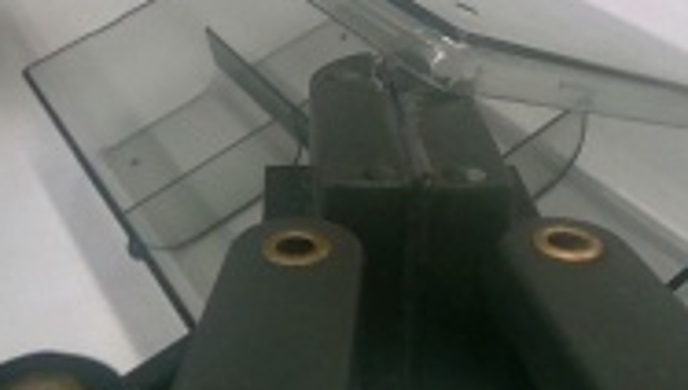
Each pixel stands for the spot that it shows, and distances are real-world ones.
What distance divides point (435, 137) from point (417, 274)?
0.02 meters

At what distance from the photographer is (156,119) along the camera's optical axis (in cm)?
28.0

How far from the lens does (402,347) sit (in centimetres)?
8.3

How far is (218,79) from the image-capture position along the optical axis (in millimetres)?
287

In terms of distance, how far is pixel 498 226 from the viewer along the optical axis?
0.08 m

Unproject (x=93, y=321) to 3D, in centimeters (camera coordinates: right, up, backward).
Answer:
(-7.2, -3.6, -23.1)

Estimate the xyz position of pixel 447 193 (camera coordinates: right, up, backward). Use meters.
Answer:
(0.010, 0.000, -0.079)

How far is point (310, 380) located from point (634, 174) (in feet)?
0.62

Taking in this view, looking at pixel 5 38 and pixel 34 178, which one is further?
pixel 5 38

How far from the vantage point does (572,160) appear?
0.23 m

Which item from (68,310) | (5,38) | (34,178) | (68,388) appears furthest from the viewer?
(5,38)

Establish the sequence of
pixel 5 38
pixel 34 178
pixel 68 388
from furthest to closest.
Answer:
pixel 5 38, pixel 34 178, pixel 68 388

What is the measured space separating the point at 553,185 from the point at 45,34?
225mm

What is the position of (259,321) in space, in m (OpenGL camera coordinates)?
(-0.007, -0.010, -0.064)

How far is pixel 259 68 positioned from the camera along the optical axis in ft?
0.93

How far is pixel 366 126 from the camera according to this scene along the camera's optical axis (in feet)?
0.30

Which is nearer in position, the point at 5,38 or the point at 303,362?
the point at 303,362

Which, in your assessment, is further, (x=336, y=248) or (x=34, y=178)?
(x=34, y=178)

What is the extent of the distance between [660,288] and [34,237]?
22.7 centimetres

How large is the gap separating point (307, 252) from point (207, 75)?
21.9cm

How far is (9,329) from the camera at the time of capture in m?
0.23

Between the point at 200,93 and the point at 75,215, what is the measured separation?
2.42 inches

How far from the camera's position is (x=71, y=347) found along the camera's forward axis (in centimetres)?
22.7
